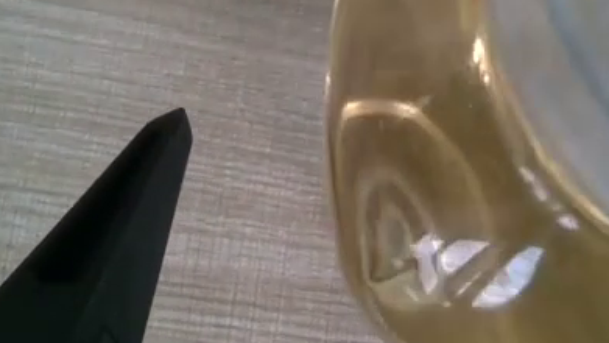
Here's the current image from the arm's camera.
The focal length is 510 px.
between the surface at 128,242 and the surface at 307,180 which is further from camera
the surface at 307,180
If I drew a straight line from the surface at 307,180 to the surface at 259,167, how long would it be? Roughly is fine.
2 cm
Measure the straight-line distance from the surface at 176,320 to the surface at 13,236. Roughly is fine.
7 cm
